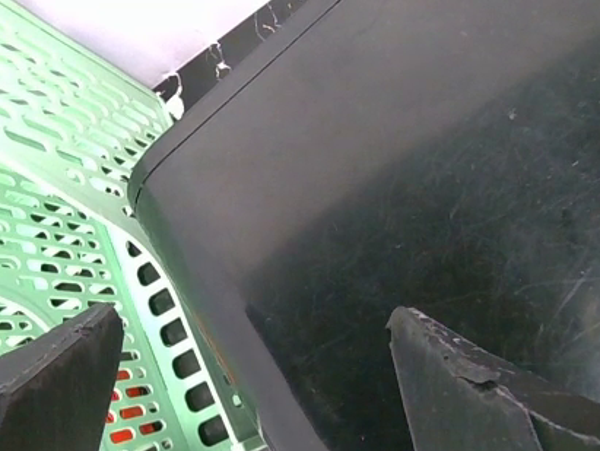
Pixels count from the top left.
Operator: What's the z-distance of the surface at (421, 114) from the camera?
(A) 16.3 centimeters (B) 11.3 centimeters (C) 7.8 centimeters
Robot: A
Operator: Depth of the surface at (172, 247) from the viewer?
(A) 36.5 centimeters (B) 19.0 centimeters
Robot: B
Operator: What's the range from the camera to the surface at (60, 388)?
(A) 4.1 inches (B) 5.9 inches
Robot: A
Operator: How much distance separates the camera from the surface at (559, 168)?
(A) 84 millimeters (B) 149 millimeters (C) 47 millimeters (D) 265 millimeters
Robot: B
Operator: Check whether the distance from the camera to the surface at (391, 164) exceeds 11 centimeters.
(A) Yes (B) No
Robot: A
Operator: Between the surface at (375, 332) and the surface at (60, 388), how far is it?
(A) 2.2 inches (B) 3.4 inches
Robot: B
